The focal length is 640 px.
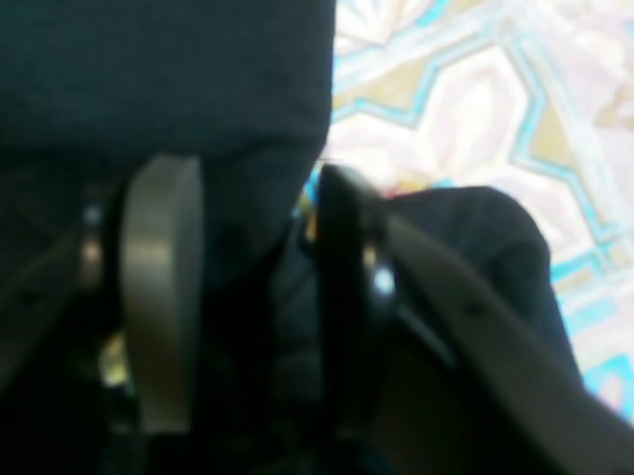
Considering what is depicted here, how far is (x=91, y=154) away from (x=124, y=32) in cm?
3.6

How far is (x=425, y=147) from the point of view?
0.190 meters

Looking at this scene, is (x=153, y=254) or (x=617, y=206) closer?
(x=153, y=254)

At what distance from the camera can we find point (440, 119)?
0.191m

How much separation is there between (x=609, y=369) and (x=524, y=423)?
135mm

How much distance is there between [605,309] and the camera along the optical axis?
0.612 ft

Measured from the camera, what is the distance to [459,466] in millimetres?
77

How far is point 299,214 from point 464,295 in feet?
0.295

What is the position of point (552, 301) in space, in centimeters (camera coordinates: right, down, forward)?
(5.9, 1.6, 16.8)

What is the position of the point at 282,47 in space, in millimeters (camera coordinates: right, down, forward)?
(-10, -52, 176)

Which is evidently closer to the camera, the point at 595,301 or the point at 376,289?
the point at 376,289

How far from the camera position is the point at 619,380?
184mm

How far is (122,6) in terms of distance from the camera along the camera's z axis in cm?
17.5

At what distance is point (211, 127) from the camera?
0.171 metres

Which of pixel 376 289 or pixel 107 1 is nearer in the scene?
pixel 376 289

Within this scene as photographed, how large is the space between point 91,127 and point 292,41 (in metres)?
0.060

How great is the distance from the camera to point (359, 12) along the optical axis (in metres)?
0.192

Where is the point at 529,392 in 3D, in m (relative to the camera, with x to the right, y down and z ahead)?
(0.022, 0.016, 0.070)

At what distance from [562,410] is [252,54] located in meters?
0.134

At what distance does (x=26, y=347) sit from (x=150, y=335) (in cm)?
2.1

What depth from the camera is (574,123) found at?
192mm
